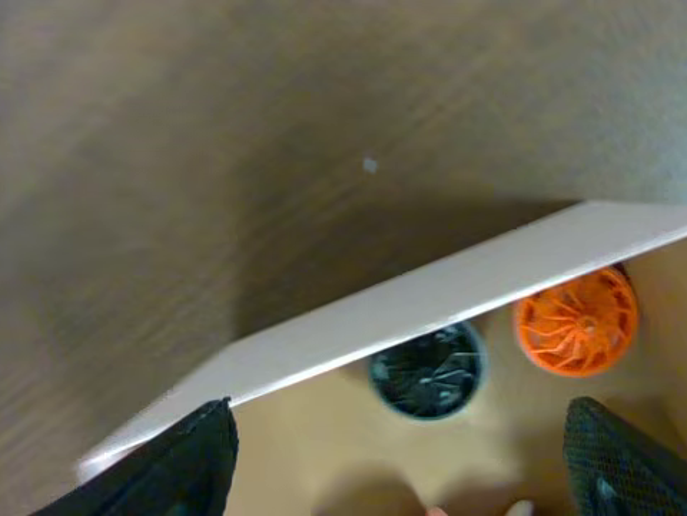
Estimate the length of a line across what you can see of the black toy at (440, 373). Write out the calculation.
True size ≈ 4.8 cm
Edge pixels: (379, 396), (483, 358)
Size in the image = √((483 - 379)² + (396 - 358)²) = 111 px
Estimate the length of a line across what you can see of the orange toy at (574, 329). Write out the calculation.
True size ≈ 5.0 cm
Edge pixels: (523, 349), (637, 307)
Size in the image = √((637 - 523)² + (349 - 307)²) = 121 px
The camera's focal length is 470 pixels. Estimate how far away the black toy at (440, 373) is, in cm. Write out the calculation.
Depth = focal length · true size / size in the image = 470 · 4.8 / 111 = 20.3 cm
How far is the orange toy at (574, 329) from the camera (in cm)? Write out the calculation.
Depth = focal length · true size / size in the image = 470 · 5.0 / 121 = 19.4 cm
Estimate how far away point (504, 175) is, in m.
0.214
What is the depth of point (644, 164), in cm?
20.9
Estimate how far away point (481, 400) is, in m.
0.229
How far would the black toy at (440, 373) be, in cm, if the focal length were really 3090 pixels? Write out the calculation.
Depth = focal length · true size / size in the image = 3090 · 4.8 / 111 = 133.6 cm
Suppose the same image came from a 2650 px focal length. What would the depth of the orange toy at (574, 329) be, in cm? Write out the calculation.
Depth = focal length · true size / size in the image = 2650 · 5.0 / 121 = 109.5 cm
